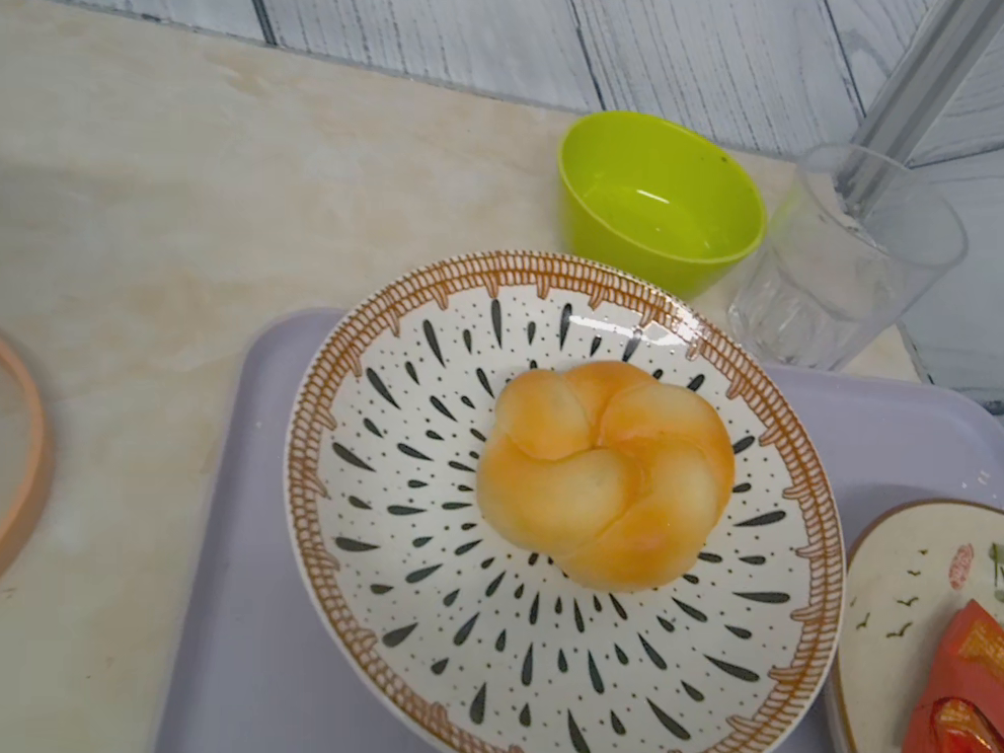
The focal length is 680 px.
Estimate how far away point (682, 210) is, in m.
0.397
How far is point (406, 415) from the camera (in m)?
0.264
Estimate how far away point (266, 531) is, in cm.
23.5
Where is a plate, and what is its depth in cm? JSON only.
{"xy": [594, 696], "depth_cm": 22.1}
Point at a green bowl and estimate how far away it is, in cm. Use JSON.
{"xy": [662, 202], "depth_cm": 39.7}
